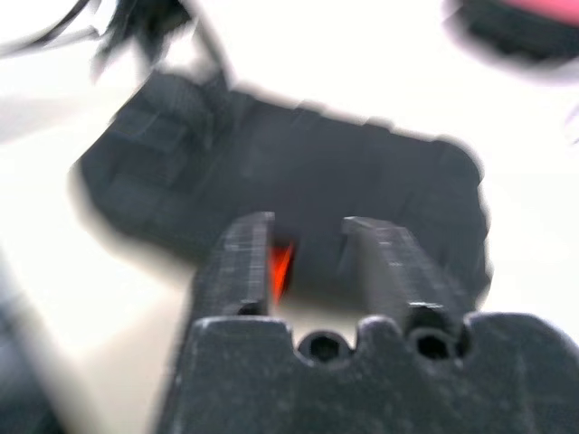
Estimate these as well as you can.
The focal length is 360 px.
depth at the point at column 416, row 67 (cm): 38
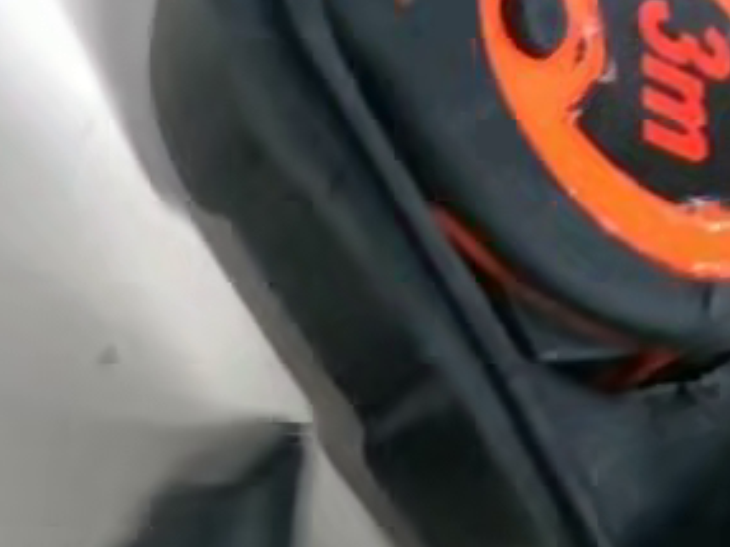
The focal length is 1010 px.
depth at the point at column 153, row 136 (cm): 11
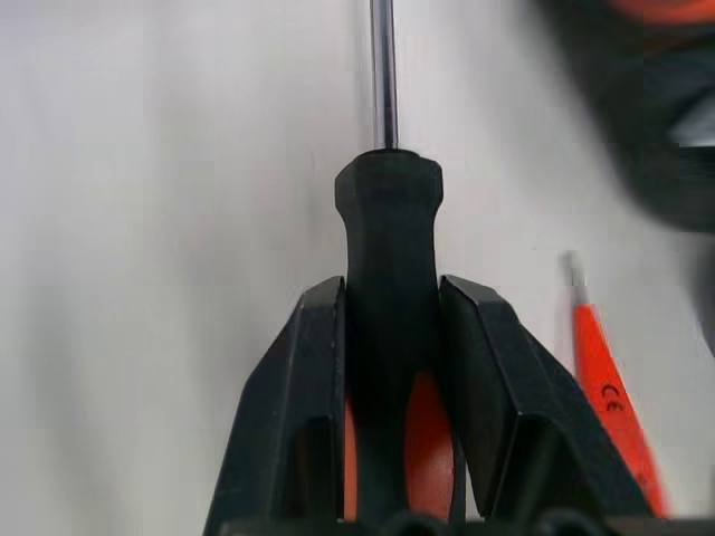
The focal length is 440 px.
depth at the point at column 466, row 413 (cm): 7
